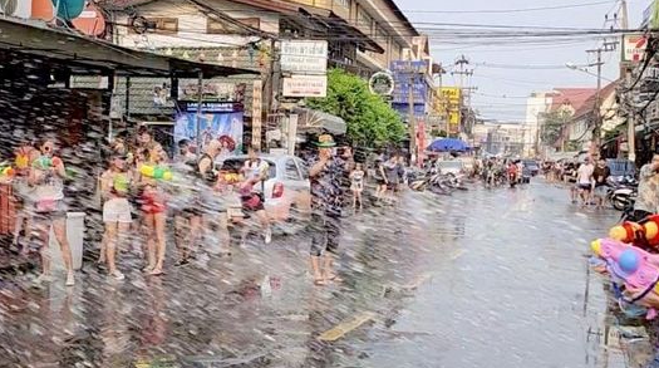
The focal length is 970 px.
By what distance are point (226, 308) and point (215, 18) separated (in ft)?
93.7

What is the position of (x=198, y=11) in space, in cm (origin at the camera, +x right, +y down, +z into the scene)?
(-508, -669, 3780)

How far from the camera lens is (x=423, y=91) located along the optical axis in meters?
75.5

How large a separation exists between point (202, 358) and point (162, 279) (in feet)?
14.6

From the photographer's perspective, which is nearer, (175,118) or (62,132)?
(62,132)

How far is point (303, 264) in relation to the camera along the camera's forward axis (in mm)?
13352

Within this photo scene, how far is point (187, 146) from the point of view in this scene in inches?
739

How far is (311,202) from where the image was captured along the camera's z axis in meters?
11.5

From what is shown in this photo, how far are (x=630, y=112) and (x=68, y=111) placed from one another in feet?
115

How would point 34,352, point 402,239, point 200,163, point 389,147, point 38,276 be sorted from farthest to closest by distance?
1. point 389,147
2. point 402,239
3. point 200,163
4. point 38,276
5. point 34,352

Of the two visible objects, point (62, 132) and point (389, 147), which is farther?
point (389, 147)

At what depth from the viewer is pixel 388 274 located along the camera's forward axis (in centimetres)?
1252

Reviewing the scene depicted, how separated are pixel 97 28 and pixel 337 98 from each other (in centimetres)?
2001

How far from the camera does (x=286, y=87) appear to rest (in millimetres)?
31678

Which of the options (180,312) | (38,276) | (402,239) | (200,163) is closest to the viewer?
(180,312)

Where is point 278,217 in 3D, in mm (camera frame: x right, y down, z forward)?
(-906, 597, 16994)

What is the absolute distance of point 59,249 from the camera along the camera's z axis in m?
11.5

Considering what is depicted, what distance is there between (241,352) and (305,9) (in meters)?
31.7

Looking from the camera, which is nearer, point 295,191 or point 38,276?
point 38,276

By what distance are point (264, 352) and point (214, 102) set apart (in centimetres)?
2278

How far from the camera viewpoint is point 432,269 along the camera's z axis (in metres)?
13.3

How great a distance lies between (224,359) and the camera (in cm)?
714

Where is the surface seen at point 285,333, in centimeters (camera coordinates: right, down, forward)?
(-38, 128, 823)
